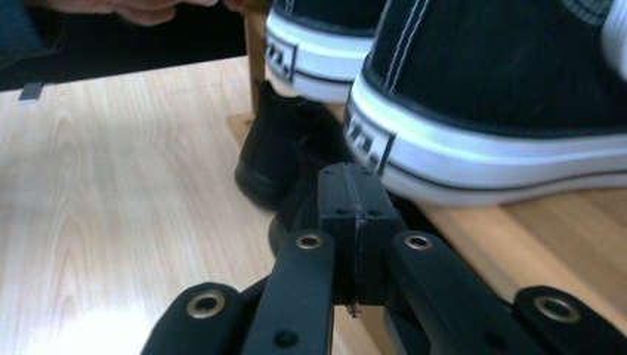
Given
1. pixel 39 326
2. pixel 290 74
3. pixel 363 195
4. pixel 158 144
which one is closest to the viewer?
pixel 363 195

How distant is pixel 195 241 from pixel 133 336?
92 millimetres

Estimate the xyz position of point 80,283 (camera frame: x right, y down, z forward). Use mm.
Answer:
(-199, 91, 274)

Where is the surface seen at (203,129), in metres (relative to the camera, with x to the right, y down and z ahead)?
(-0.148, -0.064, 0.432)

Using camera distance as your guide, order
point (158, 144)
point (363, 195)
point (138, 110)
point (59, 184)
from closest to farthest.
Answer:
point (363, 195) < point (59, 184) < point (158, 144) < point (138, 110)

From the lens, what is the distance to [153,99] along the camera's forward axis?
469 millimetres

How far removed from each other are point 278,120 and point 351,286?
207mm

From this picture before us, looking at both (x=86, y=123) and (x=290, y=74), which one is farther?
(x=86, y=123)

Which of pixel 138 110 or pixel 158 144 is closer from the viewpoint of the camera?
pixel 158 144

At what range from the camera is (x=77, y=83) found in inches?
19.00

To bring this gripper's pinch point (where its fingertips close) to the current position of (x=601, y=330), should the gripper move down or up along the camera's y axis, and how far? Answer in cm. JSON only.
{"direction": "down", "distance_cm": 1.8}

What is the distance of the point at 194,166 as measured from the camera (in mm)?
382

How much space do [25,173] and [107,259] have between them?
0.163 metres

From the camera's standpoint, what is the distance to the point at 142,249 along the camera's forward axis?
301mm

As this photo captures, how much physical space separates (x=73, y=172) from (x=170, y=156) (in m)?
0.104

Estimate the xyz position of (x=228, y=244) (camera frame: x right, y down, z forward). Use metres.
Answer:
(-0.082, 0.066, 0.311)

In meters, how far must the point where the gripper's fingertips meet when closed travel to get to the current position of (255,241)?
0.222

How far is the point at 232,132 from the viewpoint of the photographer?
425 mm

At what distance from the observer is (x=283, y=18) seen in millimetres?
141

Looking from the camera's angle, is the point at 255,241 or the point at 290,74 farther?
the point at 255,241

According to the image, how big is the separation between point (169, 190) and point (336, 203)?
312 mm

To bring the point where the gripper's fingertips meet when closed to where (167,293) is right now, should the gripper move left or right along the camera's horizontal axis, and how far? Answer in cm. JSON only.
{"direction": "left", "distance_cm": 13.3}

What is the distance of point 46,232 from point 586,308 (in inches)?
15.42

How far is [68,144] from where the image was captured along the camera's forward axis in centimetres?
39.0

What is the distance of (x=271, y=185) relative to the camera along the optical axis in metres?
0.309

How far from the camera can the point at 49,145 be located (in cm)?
38.6

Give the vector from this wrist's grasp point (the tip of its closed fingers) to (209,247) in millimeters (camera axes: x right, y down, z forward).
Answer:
(-108, 61, 196)
